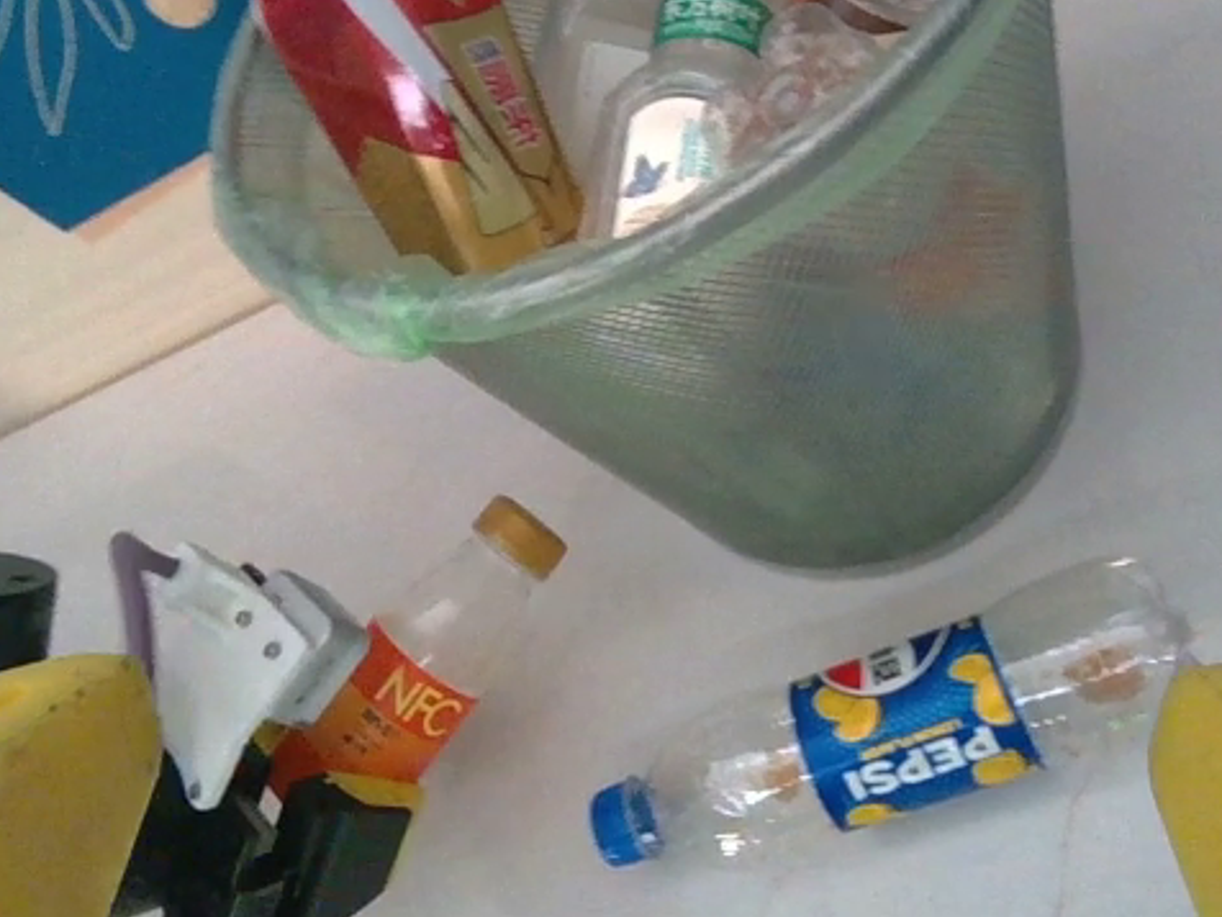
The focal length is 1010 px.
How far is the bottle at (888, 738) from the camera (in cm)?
36.9
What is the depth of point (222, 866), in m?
0.335
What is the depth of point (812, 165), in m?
0.199
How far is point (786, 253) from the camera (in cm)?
22.4
